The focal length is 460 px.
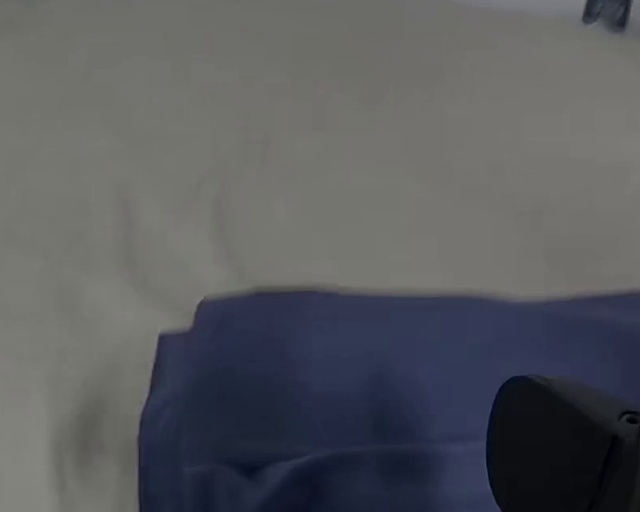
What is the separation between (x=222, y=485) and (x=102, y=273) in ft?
0.508

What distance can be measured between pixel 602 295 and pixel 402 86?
34.3 centimetres

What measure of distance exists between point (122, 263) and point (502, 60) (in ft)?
2.142

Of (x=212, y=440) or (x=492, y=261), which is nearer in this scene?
(x=212, y=440)

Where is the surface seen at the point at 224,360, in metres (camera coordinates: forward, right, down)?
(0.235, -0.048, 0.056)

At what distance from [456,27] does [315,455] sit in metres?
0.837

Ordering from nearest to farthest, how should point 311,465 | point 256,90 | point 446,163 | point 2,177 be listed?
point 311,465 < point 2,177 < point 446,163 < point 256,90

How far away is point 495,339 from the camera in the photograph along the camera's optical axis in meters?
0.264

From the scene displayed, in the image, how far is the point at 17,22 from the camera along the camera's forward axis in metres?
0.597

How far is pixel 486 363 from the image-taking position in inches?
9.63

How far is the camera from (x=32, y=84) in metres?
0.432

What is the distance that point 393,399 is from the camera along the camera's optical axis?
9.10 inches

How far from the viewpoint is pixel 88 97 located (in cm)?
42.3

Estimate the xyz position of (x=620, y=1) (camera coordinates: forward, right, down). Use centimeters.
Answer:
(108.4, 98.1, -70.7)

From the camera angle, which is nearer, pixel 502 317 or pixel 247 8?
pixel 502 317

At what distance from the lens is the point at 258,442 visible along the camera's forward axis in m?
0.206

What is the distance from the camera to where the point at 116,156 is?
0.354 metres

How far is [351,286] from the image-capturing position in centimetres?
29.1

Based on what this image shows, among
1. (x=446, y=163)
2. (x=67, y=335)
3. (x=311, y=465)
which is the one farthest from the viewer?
(x=446, y=163)

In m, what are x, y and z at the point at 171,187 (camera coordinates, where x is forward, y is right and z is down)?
(0.336, -0.114, -0.052)

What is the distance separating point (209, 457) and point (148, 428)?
3.4 centimetres
